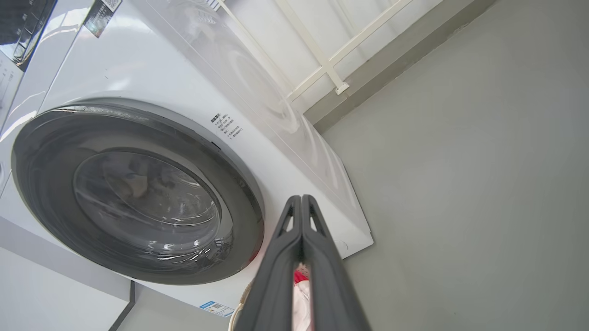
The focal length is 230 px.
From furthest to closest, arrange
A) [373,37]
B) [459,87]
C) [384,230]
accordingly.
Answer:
[373,37] > [459,87] > [384,230]

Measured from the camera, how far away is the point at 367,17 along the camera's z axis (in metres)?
1.150

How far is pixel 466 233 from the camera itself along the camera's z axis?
465 millimetres

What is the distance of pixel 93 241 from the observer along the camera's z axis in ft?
1.691

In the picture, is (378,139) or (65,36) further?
(378,139)

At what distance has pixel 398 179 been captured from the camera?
689 millimetres

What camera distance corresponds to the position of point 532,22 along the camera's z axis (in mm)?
690

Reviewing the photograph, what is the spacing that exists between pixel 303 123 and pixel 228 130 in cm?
38.2

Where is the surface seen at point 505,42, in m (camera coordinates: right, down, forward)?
(0.728, -0.481, 0.726)

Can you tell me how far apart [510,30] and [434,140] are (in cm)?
52.5

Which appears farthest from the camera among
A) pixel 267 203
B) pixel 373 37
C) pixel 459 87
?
pixel 373 37

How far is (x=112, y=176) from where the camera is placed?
1.549 ft

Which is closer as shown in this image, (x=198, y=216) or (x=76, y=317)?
(x=198, y=216)

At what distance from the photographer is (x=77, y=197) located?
0.456 meters

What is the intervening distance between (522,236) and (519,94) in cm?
42.5

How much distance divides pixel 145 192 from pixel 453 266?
2.227ft

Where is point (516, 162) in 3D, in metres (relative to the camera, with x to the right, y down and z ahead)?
(0.496, -0.045, 0.481)

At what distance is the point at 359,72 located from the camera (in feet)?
4.143

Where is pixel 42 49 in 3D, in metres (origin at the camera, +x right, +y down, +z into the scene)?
(-0.357, -0.191, 0.302)

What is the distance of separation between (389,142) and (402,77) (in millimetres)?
448

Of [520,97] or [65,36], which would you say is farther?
[520,97]

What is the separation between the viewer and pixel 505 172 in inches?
19.14

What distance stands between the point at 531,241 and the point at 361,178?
477mm
